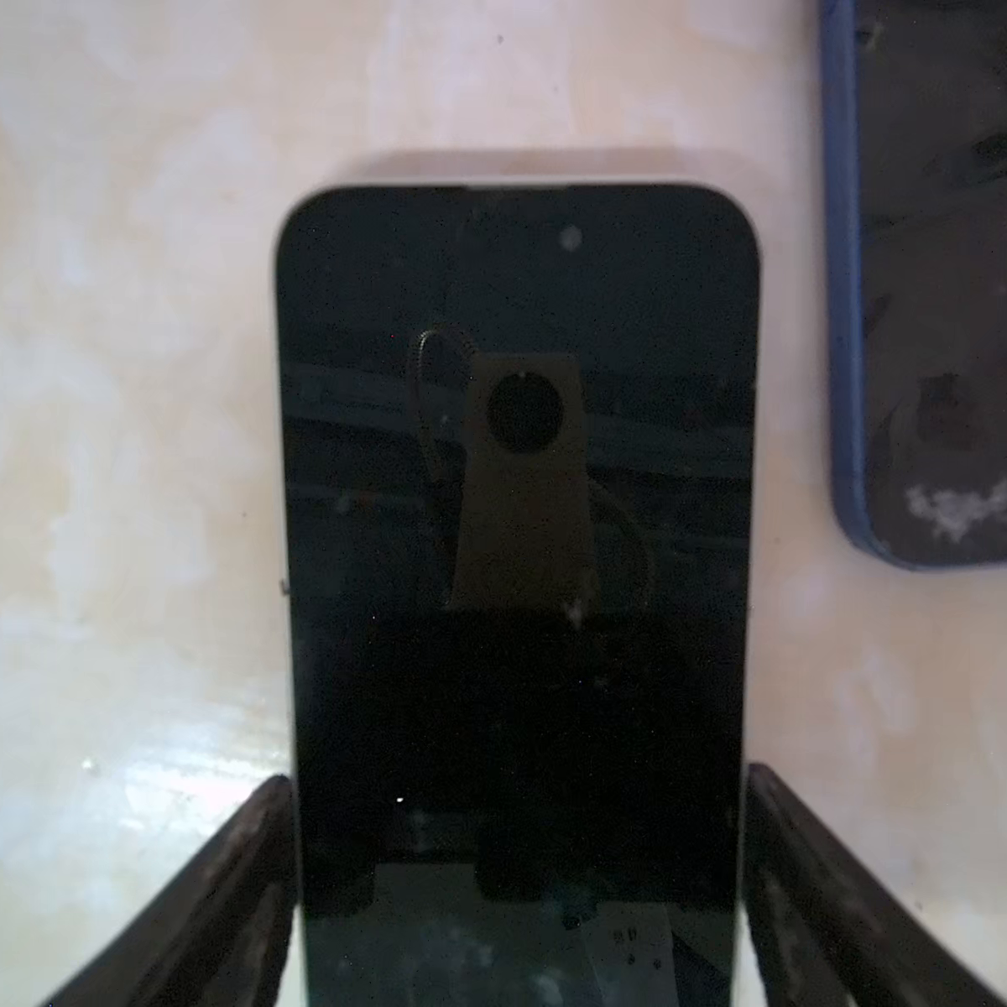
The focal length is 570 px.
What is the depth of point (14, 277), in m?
0.091
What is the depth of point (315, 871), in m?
0.090
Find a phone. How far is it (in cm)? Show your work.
Location: (520, 333)
Opposite edges: (289, 595), (746, 595)
Span in pixels = 746 - 289 = 457 px
Real span ≈ 6.9 cm
Distance from the camera = focal length × real span / span in pixels = 570 × 6.9 / 457 = 8.6 cm
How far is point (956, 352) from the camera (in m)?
0.085
